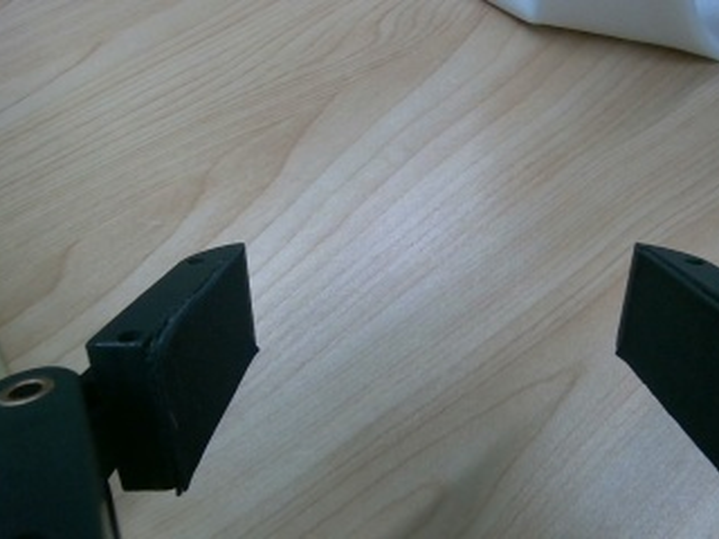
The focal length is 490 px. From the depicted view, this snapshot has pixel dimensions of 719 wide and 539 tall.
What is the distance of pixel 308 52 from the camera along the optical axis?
208 mm

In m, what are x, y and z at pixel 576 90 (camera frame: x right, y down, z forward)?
(0.085, -0.070, 0.184)

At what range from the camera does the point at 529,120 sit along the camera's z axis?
17.8cm

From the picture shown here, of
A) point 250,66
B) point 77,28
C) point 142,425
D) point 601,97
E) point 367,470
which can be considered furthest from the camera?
point 77,28

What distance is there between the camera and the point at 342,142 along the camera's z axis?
18.1 cm

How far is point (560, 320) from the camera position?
0.140 meters

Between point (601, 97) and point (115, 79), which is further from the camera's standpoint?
point (115, 79)

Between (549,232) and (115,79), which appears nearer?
(549,232)

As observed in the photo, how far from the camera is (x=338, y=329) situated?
0.478 ft

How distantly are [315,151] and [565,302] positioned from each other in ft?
0.333

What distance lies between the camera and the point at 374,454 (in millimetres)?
127

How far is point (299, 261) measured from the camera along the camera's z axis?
158 millimetres

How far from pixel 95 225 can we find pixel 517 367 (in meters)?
0.146

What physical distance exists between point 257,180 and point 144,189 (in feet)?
0.131

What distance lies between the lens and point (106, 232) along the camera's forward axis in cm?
17.1

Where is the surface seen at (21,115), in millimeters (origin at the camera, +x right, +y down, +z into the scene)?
(-134, -61, 204)

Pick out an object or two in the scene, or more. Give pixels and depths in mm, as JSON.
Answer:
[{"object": "white cloth", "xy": [675, 23], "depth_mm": 179}]

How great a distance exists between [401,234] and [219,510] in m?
0.094
